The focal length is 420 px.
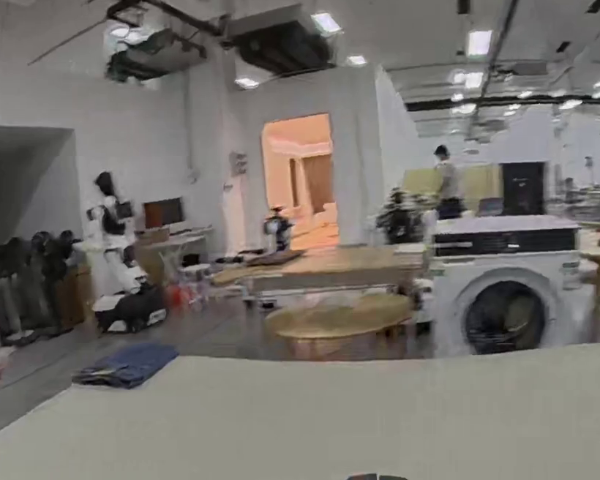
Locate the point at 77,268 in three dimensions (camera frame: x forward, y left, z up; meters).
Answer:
(4.710, 2.747, -0.271)

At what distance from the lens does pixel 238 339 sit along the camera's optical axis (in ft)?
10.728

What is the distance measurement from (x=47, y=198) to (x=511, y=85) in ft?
27.626

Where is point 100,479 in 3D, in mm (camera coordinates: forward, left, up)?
(660, 404, -434)

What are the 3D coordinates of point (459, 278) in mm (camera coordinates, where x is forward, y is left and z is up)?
(1493, -601, -139)

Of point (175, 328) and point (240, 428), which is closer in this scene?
point (240, 428)

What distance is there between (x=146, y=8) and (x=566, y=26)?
835.0 centimetres

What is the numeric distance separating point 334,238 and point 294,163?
4.856ft

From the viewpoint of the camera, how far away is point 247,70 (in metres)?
7.015

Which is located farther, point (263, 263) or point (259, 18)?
point (259, 18)

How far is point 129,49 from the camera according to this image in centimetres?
547.3

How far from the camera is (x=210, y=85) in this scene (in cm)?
644.0

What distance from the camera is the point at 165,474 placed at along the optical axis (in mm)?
674

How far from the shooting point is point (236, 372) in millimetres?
1152

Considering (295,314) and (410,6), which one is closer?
(295,314)

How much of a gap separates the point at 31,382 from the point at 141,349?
91.81 inches

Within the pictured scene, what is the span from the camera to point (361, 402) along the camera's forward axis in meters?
0.882

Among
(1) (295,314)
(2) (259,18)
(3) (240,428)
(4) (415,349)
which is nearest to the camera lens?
(3) (240,428)

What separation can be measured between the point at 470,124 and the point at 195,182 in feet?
17.714

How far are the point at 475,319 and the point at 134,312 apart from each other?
320.3 cm

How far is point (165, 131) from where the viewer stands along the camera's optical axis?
641.4cm

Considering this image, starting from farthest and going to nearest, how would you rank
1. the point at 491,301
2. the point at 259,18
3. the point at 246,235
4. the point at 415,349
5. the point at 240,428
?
the point at 246,235
the point at 259,18
the point at 415,349
the point at 491,301
the point at 240,428

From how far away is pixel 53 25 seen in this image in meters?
4.907
